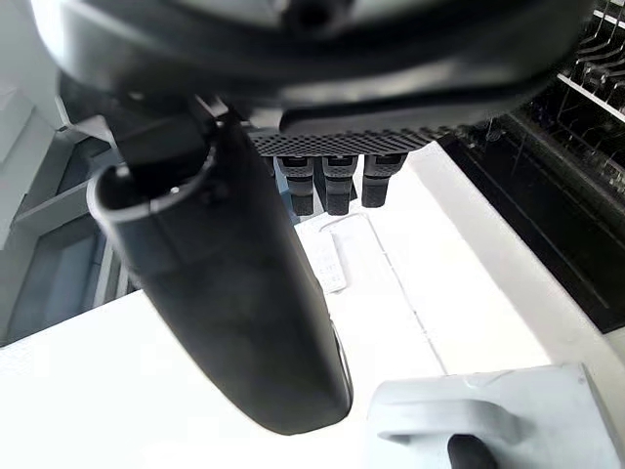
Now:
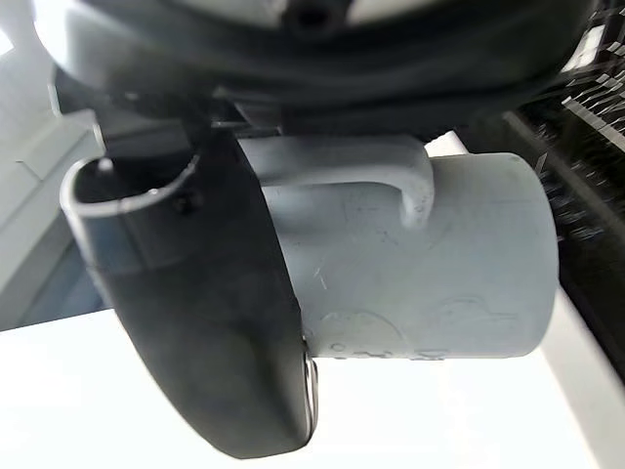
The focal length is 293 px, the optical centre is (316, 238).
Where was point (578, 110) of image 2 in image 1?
hidden
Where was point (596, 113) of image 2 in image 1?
hidden
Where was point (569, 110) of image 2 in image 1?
hidden
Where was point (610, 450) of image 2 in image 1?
[506, 277]
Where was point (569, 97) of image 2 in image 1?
hidden
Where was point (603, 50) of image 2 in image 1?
out of view
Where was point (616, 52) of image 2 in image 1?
out of view
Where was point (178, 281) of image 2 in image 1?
on the gripper
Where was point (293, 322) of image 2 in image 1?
on the gripper
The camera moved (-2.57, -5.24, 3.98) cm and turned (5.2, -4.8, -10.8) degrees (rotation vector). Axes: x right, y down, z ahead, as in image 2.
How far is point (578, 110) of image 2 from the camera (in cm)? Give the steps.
In image 1: hidden, so can't triangulate
Depth ≈ 43.7 cm
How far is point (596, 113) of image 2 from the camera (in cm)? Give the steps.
In image 1: hidden, so can't triangulate
Depth ≈ 42.2 cm
